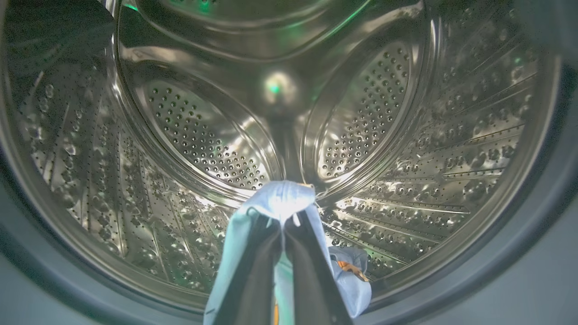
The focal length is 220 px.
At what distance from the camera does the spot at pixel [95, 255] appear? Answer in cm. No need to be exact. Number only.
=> 15
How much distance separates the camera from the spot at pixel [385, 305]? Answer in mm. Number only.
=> 194
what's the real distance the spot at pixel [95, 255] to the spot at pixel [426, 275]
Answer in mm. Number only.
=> 265
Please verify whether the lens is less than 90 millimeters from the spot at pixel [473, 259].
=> No
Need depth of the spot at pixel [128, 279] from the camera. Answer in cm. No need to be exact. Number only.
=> 17
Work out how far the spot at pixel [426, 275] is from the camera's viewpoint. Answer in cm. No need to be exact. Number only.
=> 19
